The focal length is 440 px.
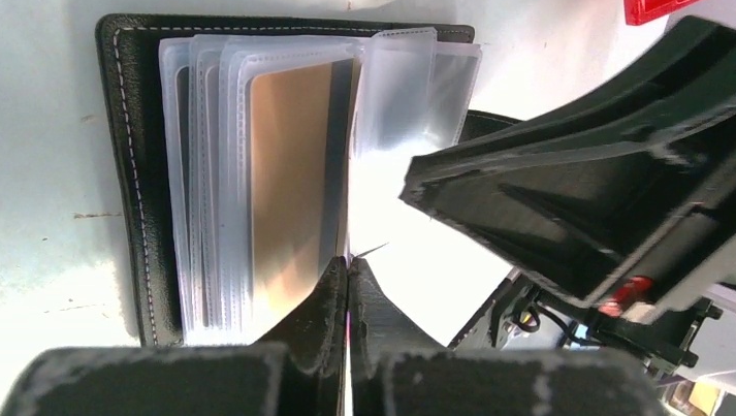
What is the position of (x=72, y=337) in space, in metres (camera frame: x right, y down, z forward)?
(-0.086, 0.037, 0.124)

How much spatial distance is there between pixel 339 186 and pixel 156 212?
0.204 ft

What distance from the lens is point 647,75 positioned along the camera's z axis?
16.3cm

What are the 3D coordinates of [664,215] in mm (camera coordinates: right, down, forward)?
(98, 2, 149)

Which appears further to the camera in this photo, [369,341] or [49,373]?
[369,341]

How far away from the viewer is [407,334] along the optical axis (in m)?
0.08

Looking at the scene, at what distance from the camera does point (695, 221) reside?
14.8 cm

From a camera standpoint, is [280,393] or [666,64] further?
[666,64]

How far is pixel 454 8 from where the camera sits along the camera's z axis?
7.82 inches

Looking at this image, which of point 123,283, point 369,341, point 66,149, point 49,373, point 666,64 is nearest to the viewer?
point 49,373

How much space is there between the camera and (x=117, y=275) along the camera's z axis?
128mm

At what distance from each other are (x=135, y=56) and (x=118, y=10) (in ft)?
0.04

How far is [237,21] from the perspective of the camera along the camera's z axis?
0.397 ft

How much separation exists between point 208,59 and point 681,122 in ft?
0.45

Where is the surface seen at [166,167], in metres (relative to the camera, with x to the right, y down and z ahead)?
(-0.054, -0.011, 0.117)

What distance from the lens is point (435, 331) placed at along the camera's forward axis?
345 millimetres

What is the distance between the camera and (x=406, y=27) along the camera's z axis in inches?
6.87

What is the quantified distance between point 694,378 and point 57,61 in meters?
0.48

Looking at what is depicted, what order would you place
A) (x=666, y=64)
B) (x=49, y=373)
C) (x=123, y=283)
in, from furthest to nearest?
(x=666, y=64) > (x=123, y=283) > (x=49, y=373)

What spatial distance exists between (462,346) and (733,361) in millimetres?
218

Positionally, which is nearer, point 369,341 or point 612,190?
point 369,341

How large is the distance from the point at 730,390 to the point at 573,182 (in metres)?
0.34

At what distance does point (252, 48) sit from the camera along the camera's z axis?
10.9cm
